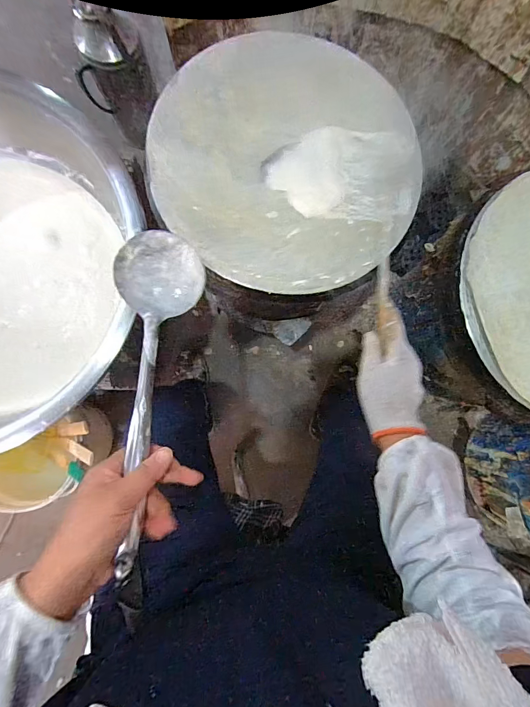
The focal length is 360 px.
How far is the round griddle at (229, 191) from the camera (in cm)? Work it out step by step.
Edge pixels: (145, 163), (423, 163)
Physical size ≈ 38.7 cm
Size in pixels = 423 − 145 = 278 px
Depth = focal length × physical size / size in pixels = 360 × 38.7 / 278 = 50.1 cm
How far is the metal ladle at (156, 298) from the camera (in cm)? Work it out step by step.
Edge pixels: (130, 239), (127, 577)
Physical size ≈ 35.2 cm
Size in pixels = √((130 − 127)² + (577 − 239)²) = 338 px
Depth = focal length × physical size / size in pixels = 360 × 35.2 / 338 = 37.5 cm
